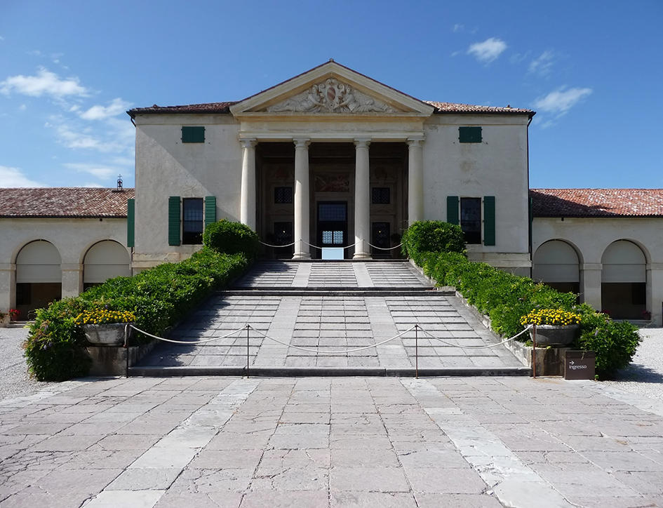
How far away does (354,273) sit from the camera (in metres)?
19.7

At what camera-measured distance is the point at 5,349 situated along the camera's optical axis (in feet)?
45.6

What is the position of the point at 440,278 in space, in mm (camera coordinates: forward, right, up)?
(16922, 3673, -818)

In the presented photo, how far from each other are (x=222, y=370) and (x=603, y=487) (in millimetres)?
7173

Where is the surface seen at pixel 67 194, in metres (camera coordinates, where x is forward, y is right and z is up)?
(27.67, -14.57, 3.31)

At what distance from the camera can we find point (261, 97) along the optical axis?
74.4ft

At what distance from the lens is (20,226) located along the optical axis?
82.5 feet

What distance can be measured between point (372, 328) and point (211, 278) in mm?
5672

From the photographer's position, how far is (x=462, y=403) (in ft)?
23.4

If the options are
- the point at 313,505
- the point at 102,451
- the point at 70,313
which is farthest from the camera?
the point at 70,313

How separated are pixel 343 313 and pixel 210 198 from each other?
37.8 feet

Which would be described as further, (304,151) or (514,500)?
(304,151)

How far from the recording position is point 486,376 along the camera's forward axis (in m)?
9.74

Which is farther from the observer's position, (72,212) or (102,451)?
(72,212)

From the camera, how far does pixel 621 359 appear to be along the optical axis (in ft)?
30.5

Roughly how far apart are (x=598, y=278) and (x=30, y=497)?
26.8m

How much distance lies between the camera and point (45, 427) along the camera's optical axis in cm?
576

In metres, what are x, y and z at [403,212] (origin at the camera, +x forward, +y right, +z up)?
(26.64, 3.84, 2.18)

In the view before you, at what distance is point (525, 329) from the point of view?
1015 cm

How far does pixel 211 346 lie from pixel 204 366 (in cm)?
134

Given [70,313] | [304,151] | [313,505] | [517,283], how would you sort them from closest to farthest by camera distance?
[313,505] → [70,313] → [517,283] → [304,151]

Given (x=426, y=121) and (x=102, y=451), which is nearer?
(x=102, y=451)

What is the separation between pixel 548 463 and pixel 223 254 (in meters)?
16.0
